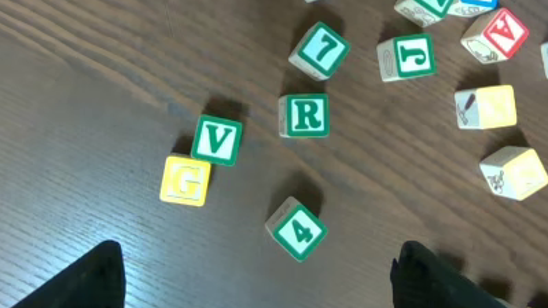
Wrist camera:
the on-screen vertical direction for getting the yellow-faced cube at (184, 182) to the green-framed cube at (220, 131) is up
The green-framed cube at (220, 131) is out of line with the gripper, and to fix that it must be moved in the image to the right.
The direction the yellow-faced cube at (184, 182) must move sideways to be horizontally centred in the image is right.
